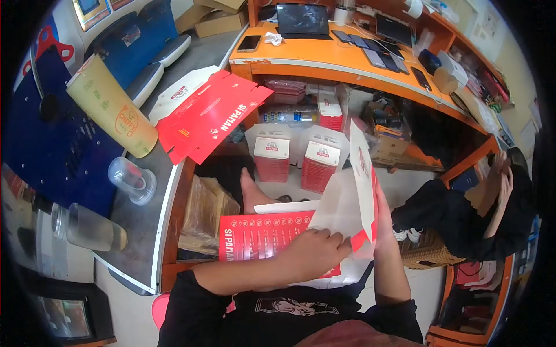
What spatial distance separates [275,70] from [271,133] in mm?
365

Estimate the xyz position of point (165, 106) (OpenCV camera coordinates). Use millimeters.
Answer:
(-349, -211, 472)

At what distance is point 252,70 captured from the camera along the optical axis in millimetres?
596

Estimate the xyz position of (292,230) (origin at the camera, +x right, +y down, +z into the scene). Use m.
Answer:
(0.045, 0.147, 0.434)

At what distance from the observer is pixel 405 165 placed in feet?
3.62

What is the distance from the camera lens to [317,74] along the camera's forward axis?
0.58 metres

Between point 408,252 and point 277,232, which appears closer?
point 277,232

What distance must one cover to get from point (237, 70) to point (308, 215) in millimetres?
572

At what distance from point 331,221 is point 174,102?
56.2cm

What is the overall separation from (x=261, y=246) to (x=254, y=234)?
35mm

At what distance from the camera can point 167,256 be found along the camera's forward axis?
32.3 centimetres

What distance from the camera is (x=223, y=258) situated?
1.394ft

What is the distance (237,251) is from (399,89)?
2.797ft

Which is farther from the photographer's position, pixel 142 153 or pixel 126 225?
pixel 142 153

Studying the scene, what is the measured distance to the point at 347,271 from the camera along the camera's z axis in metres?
0.44

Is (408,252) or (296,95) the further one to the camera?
(296,95)

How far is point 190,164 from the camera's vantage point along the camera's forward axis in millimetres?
438

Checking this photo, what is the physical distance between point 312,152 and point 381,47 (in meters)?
0.71

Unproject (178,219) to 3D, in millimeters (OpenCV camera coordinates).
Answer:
(-236, 117, 385)

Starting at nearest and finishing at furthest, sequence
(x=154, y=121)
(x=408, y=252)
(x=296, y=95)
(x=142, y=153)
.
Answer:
(x=142, y=153)
(x=154, y=121)
(x=408, y=252)
(x=296, y=95)

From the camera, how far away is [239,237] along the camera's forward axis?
445 mm

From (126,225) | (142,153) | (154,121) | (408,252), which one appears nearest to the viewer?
(126,225)

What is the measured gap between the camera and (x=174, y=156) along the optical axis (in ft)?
1.27
